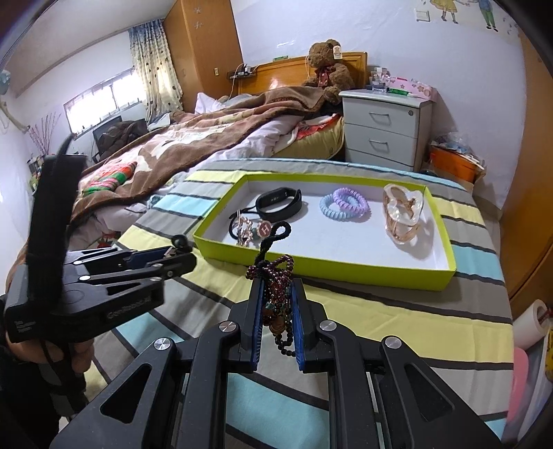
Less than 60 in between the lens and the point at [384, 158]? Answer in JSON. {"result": true}
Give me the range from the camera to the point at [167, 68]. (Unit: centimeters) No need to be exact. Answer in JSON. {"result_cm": 177}
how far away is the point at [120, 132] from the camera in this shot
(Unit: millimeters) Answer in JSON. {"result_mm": 1721}
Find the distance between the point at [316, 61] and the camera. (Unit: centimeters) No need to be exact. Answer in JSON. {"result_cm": 90}
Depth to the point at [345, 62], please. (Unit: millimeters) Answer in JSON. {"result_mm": 982}
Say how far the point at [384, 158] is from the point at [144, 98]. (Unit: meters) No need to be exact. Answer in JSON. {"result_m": 2.70}
